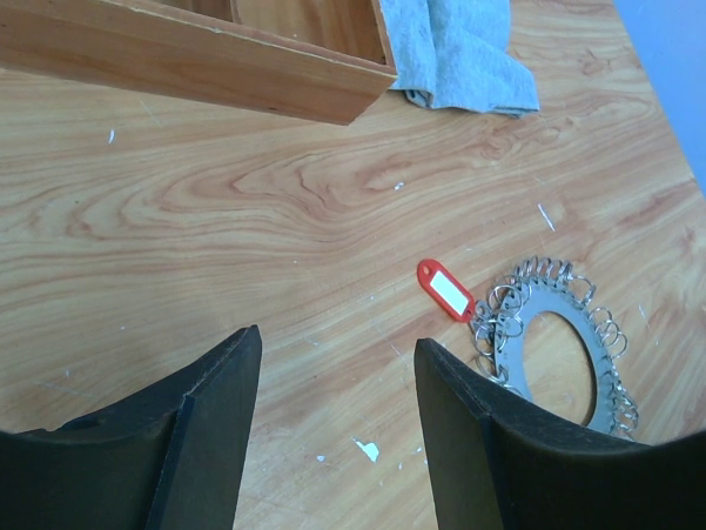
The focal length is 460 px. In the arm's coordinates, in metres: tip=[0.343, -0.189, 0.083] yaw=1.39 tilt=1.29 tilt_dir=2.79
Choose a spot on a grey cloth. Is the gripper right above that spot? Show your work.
Grey cloth: pixel (454, 64)
Where the gripper would land: (254, 376)
Gap right in the image: about 0.115 m
Gap up in the image: about 0.226 m
Image right, in the arm's axes = (cos(yaw), sin(yaw)) = (cos(1.39), sin(1.39)) = (0.180, 0.984)
Image up, in the arm's axes = (-sin(yaw), cos(yaw)) = (-0.984, 0.180)
Move = gap right * image right + gap up * image up = 0.115 * (0.180, 0.984) + 0.226 * (-0.984, 0.180) = (-0.202, 0.154) m
Target = tip + move = (0.343, -0.189) + (-0.202, 0.154) = (0.141, -0.035) m
Length of the move = sqrt((-0.202)^2 + 0.154^2) = 0.254 m
Lined up (within 0.02 m)? 0.254 >= 0.02, so no
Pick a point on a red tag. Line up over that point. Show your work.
Red tag: pixel (441, 284)
Where the gripper would land: (254, 376)
Gap right in the image: about 0.115 m
Gap up in the image: about 0.069 m
Image right, in the arm's axes = (cos(yaw), sin(yaw)) = (cos(1.39), sin(1.39)) = (0.180, 0.984)
Image up, in the arm's axes = (-sin(yaw), cos(yaw)) = (-0.984, 0.180)
Move = gap right * image right + gap up * image up = 0.115 * (0.180, 0.984) + 0.069 * (-0.984, 0.180) = (-0.047, 0.126) m
Target = tip + move = (0.343, -0.189) + (-0.047, 0.126) = (0.296, -0.063) m
Length of the move = sqrt((-0.047)^2 + 0.126^2) = 0.134 m
Lined up to begin with (within 0.02 m)? 0.134 >= 0.02, so no
